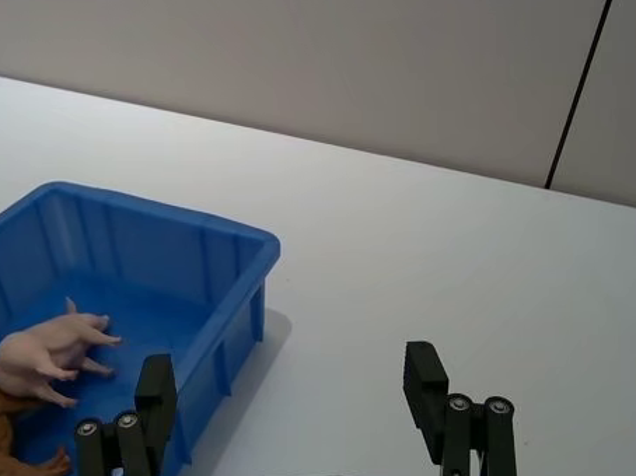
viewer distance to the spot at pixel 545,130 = 51.0 cm
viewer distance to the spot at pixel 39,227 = 36.1 cm
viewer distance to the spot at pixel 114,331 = 35.3 cm
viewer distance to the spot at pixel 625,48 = 45.2 cm
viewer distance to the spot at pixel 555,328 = 38.2 cm
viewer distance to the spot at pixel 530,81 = 49.1 cm
